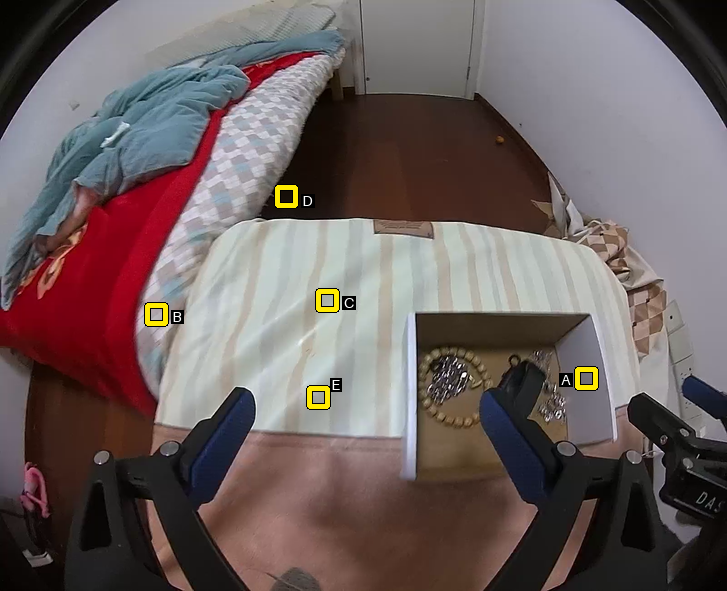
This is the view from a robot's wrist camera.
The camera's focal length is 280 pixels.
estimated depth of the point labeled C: 28.6 cm
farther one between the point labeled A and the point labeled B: the point labeled B
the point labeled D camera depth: 106.0 cm
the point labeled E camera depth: 23.6 cm
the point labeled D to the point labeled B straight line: 92.8 cm
